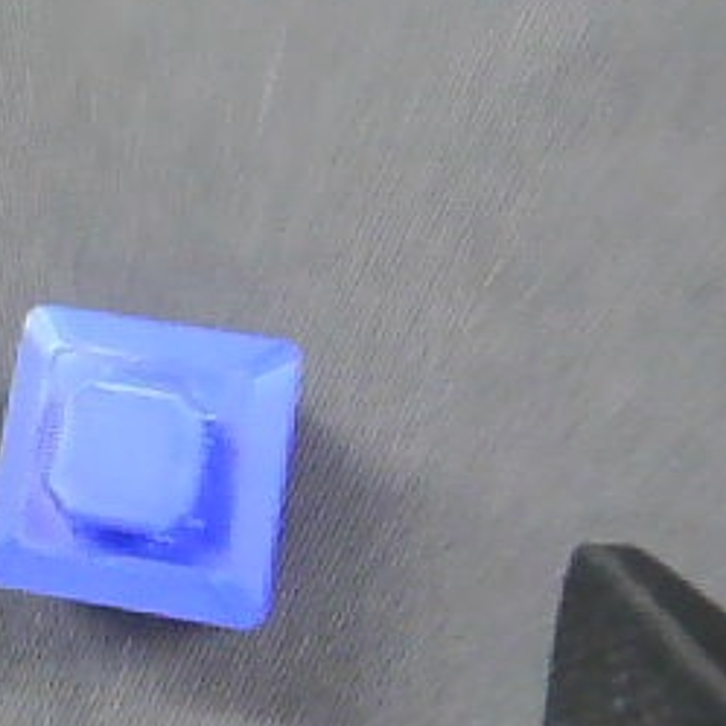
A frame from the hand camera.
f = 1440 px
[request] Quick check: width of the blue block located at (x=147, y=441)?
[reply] It measures about 1.8 in.
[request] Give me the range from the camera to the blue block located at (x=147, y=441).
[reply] Estimated at 8.3 in.
